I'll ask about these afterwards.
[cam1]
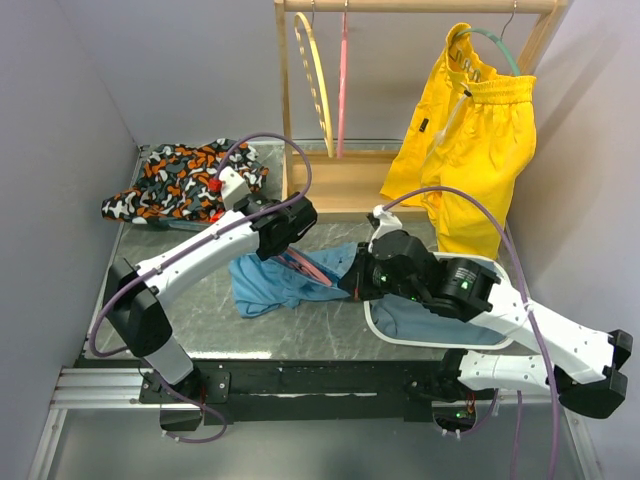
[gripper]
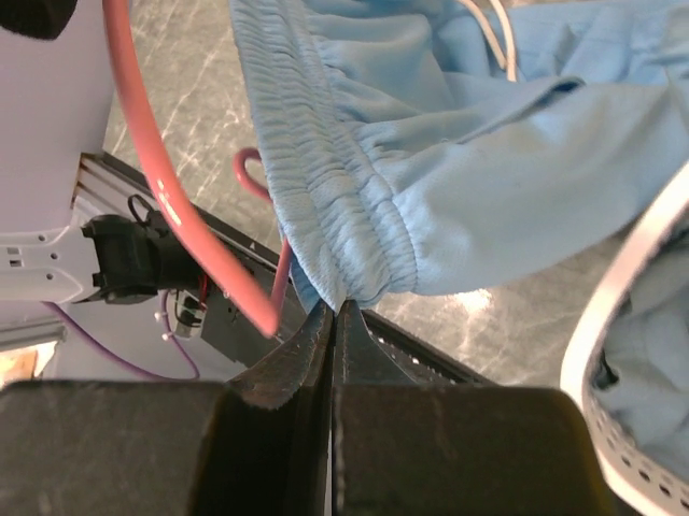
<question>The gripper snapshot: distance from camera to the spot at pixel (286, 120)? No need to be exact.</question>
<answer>0.16 metres</answer>
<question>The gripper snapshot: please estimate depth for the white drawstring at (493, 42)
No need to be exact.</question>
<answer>0.33 metres</answer>
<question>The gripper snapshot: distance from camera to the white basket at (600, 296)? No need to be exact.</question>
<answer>0.24 metres</answer>
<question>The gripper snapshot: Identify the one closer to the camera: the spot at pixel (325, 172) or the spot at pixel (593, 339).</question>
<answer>the spot at pixel (325, 172)</answer>
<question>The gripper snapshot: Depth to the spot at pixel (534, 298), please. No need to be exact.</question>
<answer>0.34 metres</answer>
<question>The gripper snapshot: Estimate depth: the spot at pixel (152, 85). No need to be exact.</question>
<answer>0.57 metres</answer>
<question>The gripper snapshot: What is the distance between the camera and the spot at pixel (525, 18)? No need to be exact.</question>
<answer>0.33 metres</answer>
